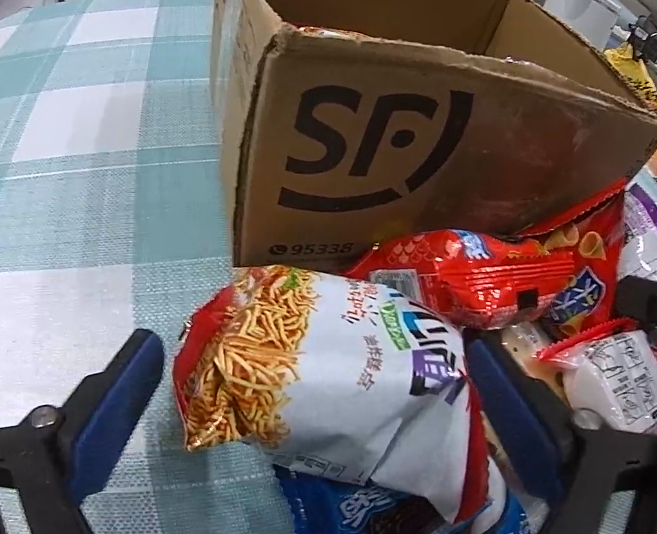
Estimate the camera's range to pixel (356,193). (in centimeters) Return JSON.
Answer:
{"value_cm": 15.5}
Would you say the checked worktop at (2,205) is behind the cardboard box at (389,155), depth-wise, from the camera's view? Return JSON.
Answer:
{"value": true}
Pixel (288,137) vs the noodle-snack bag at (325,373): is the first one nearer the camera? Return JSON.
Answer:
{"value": false}
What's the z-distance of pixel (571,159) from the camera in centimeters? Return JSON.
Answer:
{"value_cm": 16.6}
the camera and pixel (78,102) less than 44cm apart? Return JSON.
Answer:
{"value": true}
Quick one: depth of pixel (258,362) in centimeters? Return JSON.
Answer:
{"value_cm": 9.9}
